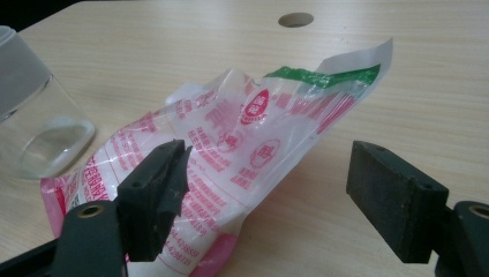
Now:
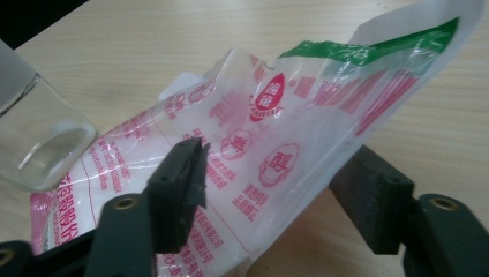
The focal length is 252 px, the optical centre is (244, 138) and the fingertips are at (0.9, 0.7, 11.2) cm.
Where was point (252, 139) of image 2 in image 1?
[242, 137]
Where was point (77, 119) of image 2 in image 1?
[78, 116]
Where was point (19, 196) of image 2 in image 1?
[17, 184]
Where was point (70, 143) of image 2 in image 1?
[70, 138]
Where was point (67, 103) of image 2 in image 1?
[72, 101]
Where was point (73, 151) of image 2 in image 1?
[73, 146]
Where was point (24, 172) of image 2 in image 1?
[24, 162]
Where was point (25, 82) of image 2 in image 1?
[42, 81]
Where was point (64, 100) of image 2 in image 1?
[70, 99]
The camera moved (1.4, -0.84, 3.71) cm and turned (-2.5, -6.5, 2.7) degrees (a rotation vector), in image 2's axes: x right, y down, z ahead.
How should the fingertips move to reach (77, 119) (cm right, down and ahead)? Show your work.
In image 1: (78, 116)
Lens distortion: small
With the camera's turn undone = (78, 116) rotated by (2.5, 6.5, -2.7) degrees = (115, 113)
Disparity in x = 115 - 77 = 38 px
Pixels from centre = 115 - 244 = -129 px
Depth = (focal length * move right - pixels from centre * move ahead) / disparity = (252 * 1.4 - (-129) * 3.71) / 38 = (352.8 - (-478.59)) / 38 = 831.39 / 38 = 21.9 cm
Right of the camera = (x - centre x) * depth / focal length = (77 - 244) * 21.9 / 252 = -14.5 cm
Down from the camera = (y - centre y) * depth / focal length = (119 - 138) * 21.9 / 252 = -1.7 cm
Offset = (right, down, depth) - fingertips = (-14.5, -1.7, 21.9) - (0.9, 0.7, 11.2) = (-15.4, -2.4, 10.7) cm
Is that point where the fingertips would close? no
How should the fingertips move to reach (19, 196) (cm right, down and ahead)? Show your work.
In image 1: (17, 184)
Lens distortion: small
With the camera's turn undone = (17, 184) rotated by (2.5, 6.5, -2.7) degrees = (67, 178)
Disparity in x = 67 - 19 = 48 px
Pixels from centre = 67 - 244 = -177 px
Depth = (focal length * move right - pixels from centre * move ahead) / disparity = (252 * 1.4 - (-177) * 3.71) / 48 = (352.8 - (-656.67)) / 48 = 1009.47 / 48 = 21.0 cm
Right of the camera: about -19.0 cm
Down from the camera: about 4.9 cm
Offset = (right, down, depth) - fingertips = (-19.0, 4.9, 21.0) - (0.9, 0.7, 11.2) = (-19.9, 4.2, 9.8) cm
Is that point where the fingertips would close? no
